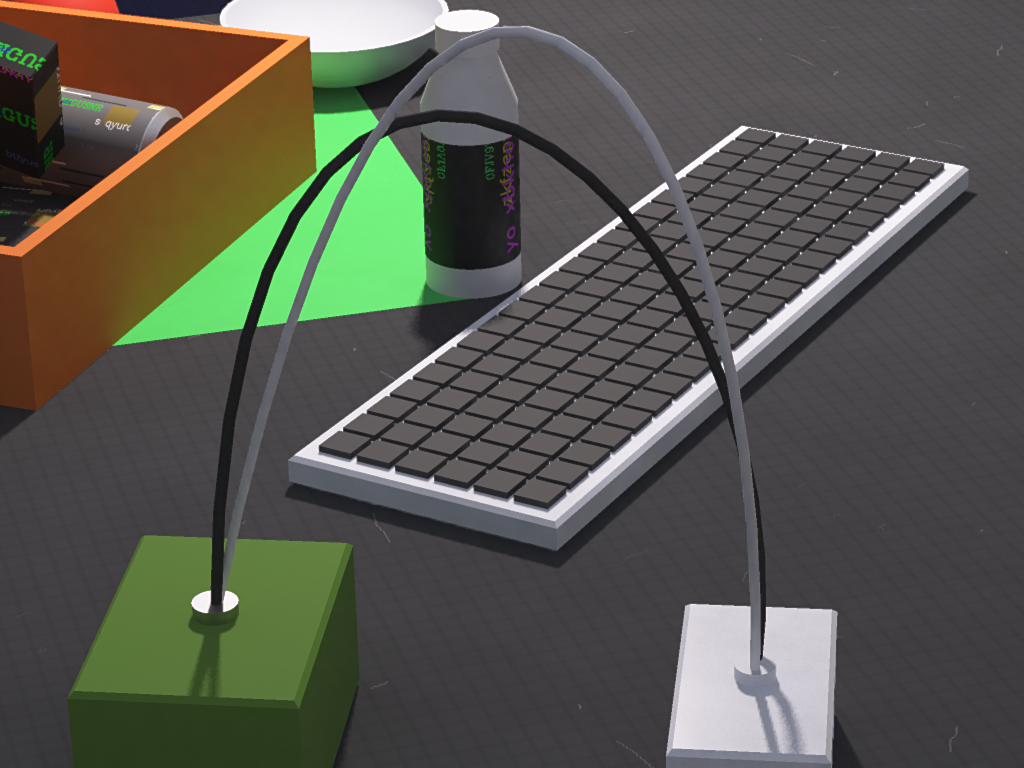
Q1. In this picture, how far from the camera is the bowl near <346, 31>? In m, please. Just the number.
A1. 1.81

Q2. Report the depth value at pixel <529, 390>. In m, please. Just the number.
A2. 1.36

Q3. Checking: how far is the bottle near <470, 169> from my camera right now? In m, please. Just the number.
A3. 1.46

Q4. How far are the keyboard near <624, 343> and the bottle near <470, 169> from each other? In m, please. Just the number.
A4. 0.12

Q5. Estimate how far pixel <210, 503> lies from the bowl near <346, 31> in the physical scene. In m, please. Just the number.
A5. 0.57

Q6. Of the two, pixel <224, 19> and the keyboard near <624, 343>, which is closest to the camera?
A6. keyboard near <624, 343>

